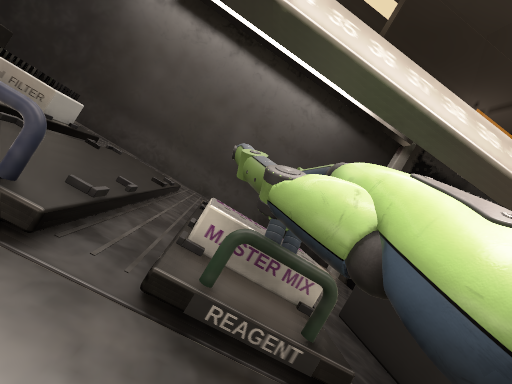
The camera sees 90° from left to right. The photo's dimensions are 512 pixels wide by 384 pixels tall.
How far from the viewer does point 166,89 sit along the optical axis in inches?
33.10

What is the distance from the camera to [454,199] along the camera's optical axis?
68 mm

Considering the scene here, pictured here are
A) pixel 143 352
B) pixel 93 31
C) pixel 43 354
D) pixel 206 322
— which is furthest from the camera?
pixel 93 31

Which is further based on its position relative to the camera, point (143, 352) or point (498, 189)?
point (498, 189)

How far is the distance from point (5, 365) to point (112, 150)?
1.617 feet

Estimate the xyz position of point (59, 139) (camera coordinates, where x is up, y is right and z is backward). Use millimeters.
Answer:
(65, -245, -318)

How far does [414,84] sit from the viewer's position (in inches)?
5.10

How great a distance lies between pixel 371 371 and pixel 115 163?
40.9 cm

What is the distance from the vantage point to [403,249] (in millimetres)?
63

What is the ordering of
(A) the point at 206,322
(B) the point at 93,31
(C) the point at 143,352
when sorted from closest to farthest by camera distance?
(C) the point at 143,352
(A) the point at 206,322
(B) the point at 93,31

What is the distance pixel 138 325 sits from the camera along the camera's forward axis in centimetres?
12.1

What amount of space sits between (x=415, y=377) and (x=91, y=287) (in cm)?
27.6

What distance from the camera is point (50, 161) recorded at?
0.216 metres

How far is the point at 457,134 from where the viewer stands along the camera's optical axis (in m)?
0.129

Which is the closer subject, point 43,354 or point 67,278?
point 43,354

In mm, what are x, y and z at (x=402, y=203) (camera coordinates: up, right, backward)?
(-3, 42, -73)

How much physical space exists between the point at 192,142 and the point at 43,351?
2.689 feet

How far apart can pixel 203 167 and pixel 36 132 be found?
732 millimetres

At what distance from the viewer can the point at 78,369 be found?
0.086 metres

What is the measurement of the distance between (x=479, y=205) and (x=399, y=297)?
0.030 meters

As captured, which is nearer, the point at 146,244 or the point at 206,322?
the point at 206,322

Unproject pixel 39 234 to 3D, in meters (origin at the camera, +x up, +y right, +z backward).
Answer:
(-0.024, -0.122, -0.144)

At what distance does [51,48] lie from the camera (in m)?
0.787
